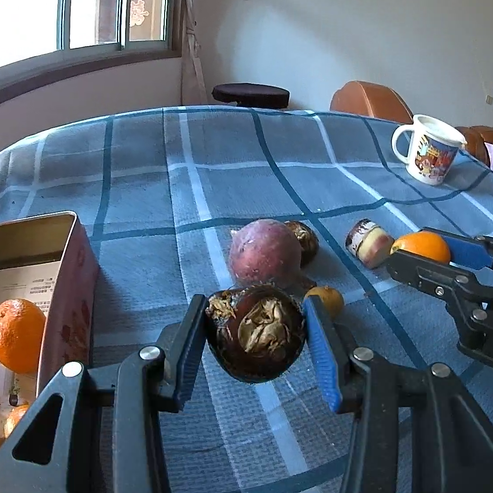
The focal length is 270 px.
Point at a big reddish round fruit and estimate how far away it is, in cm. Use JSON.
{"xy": [265, 253], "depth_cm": 15.7}
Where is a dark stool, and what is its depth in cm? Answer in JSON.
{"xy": [251, 94], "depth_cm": 185.7}
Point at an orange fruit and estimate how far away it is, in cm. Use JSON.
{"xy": [422, 246], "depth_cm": 13.5}
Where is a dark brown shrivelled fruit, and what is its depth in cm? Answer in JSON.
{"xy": [257, 332], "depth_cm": 9.7}
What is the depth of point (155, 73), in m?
1.673
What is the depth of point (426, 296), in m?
0.190
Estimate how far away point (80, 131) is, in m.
0.292
